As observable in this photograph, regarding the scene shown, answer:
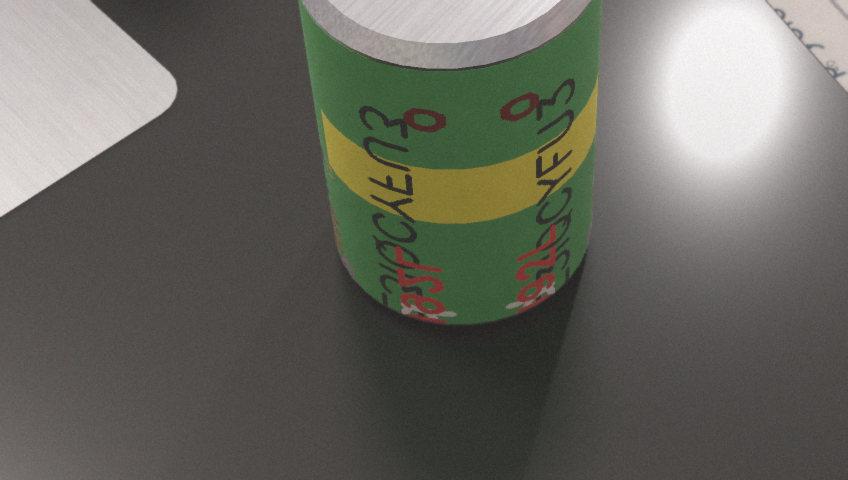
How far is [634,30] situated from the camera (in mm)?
522

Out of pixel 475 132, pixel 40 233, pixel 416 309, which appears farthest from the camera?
pixel 40 233

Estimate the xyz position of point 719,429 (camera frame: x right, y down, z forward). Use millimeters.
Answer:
(78, 50, 432)

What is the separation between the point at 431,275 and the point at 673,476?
0.082 m

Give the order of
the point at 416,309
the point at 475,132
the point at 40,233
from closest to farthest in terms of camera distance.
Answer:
the point at 475,132
the point at 416,309
the point at 40,233

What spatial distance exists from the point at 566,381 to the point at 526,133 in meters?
0.081

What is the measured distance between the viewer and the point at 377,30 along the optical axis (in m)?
0.373

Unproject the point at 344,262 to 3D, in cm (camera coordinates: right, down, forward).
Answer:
(-2.2, 0.6, 46.3)

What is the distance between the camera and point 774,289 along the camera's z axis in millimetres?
458

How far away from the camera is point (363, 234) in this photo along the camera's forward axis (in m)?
0.436

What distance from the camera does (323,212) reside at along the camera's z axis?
48.3 cm

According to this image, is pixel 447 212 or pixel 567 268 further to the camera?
pixel 567 268

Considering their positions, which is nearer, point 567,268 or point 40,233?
point 567,268

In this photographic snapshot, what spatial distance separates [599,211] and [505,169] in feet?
0.273

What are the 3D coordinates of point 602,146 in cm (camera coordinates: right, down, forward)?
(5.4, -2.8, 49.3)

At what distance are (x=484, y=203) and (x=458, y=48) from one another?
53 millimetres

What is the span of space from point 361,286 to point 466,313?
3.3 cm

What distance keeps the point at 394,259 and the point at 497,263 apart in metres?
0.027

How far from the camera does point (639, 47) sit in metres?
0.517

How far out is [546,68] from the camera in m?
0.381

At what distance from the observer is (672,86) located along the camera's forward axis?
1.662ft

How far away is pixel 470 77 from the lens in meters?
0.373
